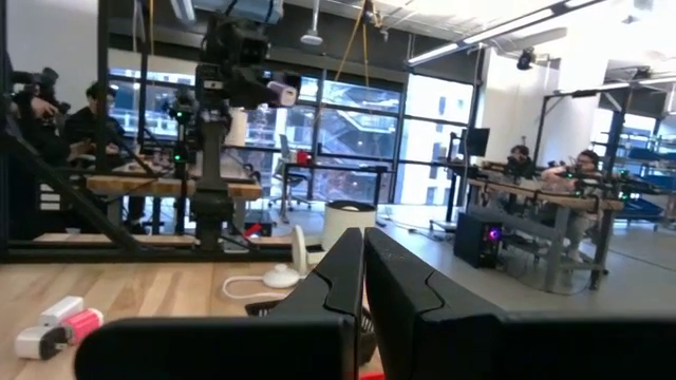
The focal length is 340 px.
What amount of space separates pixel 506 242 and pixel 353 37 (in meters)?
3.057

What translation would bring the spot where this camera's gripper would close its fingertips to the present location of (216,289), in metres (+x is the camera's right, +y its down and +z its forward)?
(-0.221, 0.162, 0.489)

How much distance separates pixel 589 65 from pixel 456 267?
3.411 meters

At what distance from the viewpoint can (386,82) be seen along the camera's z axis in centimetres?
477.3

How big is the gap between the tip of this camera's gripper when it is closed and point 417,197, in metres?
5.186

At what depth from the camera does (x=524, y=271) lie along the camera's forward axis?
317.6 centimetres

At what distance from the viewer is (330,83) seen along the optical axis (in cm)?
456.6

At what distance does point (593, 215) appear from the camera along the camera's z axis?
2940mm

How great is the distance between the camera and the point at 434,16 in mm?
4220

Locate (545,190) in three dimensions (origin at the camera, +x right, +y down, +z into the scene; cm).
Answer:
(184.7, 3.5, 301.6)

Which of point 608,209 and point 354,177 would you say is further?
point 354,177

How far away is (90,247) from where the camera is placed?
675 millimetres

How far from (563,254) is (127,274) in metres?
3.486

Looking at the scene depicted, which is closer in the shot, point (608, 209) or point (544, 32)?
point (608, 209)

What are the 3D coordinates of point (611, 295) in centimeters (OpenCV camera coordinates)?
(237.1, 93.8, 293.6)

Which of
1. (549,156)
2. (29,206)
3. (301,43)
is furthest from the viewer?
(301,43)

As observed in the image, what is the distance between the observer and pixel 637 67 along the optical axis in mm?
4459

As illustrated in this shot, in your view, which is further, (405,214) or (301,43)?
(405,214)

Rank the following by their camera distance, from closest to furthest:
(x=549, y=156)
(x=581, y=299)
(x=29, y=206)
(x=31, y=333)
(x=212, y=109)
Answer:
(x=31, y=333) < (x=212, y=109) < (x=29, y=206) < (x=581, y=299) < (x=549, y=156)

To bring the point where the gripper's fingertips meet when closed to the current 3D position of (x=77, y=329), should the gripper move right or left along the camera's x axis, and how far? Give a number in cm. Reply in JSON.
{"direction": "left", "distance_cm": 32.4}

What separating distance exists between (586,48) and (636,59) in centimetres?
64.8

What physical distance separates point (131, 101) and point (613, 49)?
224.60 inches

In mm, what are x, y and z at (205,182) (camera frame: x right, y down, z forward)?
(-272, -9, 712)

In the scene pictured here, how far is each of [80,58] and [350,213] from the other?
3.451 meters

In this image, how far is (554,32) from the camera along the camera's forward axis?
4508 mm

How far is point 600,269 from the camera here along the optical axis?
120.09 inches

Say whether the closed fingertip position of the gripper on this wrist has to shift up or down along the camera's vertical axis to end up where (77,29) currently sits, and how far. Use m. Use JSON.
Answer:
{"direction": "up", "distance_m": 1.383}
